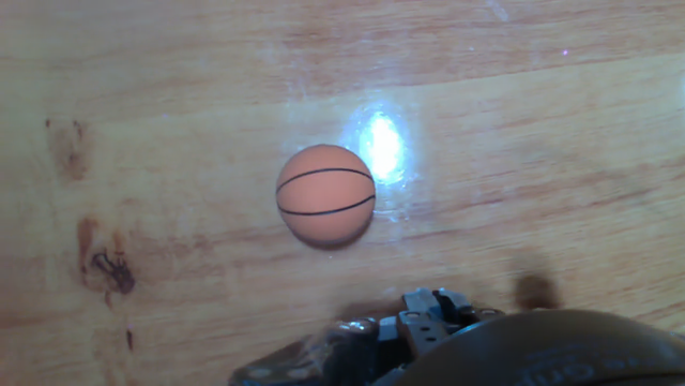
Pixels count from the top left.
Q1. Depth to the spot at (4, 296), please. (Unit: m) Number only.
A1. 0.328

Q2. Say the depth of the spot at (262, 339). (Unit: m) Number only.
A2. 0.322

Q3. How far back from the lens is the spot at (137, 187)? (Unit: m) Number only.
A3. 0.329

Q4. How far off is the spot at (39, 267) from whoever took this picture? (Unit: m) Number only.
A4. 0.328

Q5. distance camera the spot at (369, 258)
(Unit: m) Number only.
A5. 0.322

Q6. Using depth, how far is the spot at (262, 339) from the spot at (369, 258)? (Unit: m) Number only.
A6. 0.089

